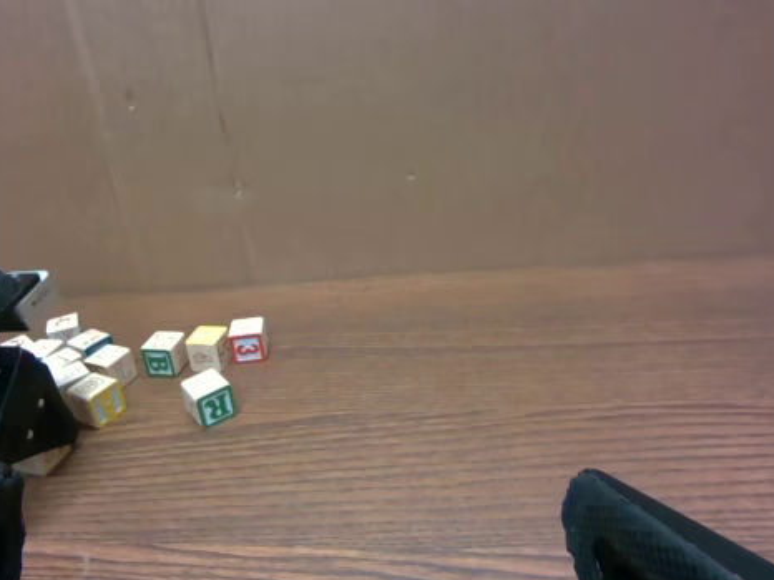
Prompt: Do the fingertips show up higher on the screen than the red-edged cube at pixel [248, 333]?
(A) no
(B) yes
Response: A

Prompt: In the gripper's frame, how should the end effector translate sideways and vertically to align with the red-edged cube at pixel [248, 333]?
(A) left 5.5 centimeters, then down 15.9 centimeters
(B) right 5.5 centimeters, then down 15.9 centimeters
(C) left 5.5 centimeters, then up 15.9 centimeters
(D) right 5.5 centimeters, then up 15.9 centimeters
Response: A

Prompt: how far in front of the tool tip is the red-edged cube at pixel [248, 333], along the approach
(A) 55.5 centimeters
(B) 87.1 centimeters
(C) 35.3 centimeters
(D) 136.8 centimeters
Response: C

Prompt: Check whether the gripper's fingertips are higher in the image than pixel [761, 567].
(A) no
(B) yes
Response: B

